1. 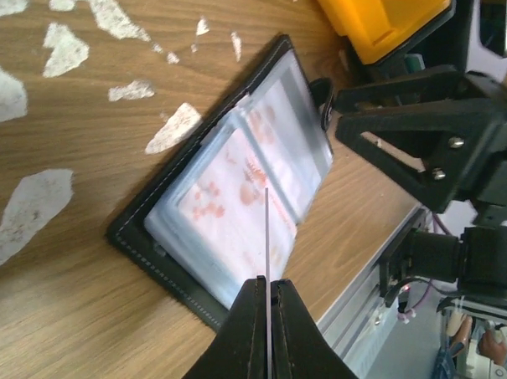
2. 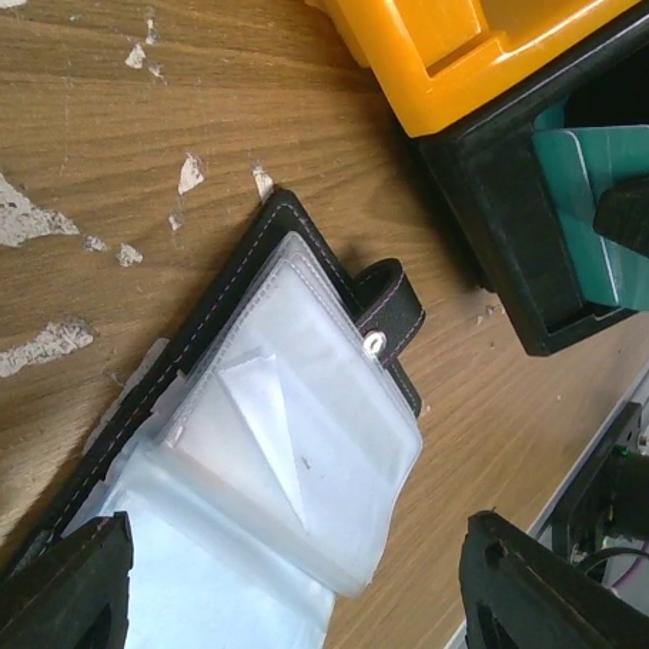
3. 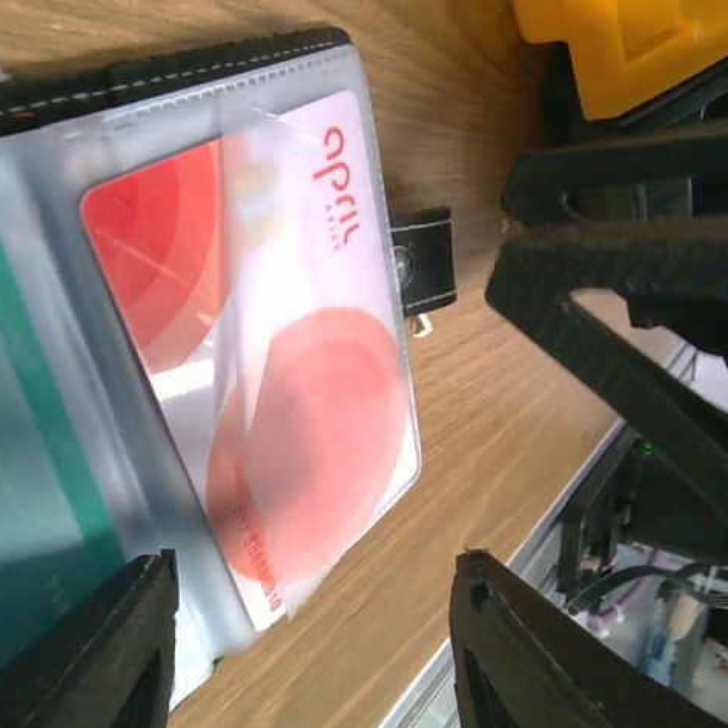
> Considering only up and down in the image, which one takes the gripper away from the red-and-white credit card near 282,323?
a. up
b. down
b
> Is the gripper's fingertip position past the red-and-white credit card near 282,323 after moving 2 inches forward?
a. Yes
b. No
a
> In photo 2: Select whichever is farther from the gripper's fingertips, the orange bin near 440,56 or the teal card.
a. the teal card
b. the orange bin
a
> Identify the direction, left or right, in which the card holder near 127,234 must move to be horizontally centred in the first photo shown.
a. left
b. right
b
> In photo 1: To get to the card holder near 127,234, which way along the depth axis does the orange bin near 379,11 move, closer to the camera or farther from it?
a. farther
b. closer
b
